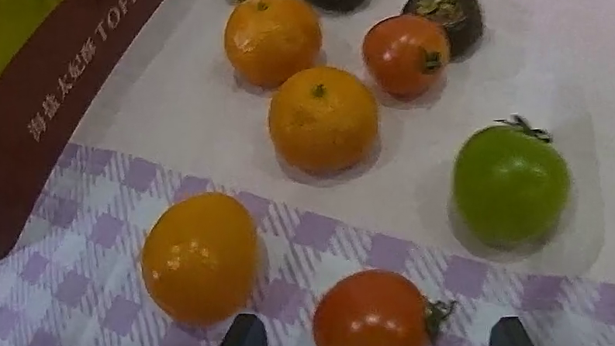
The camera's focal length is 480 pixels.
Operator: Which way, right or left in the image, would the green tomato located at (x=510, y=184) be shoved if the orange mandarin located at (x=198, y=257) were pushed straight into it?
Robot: right
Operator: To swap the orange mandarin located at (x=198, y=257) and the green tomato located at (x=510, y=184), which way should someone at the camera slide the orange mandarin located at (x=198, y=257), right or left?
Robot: right
